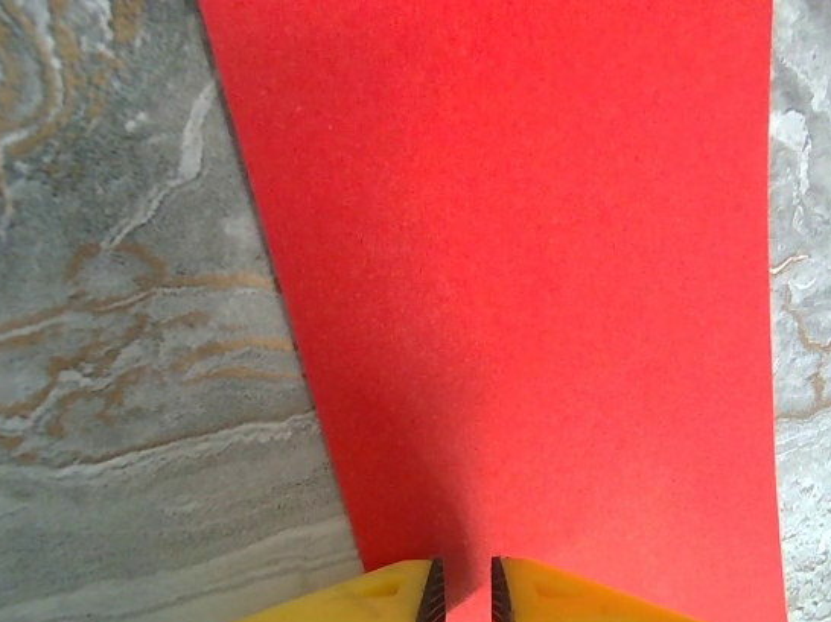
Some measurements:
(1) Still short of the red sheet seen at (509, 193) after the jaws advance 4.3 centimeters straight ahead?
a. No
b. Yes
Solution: a.
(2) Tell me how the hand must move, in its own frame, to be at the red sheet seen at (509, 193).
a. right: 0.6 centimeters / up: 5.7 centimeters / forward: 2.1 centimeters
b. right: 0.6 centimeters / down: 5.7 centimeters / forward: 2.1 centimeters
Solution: a.
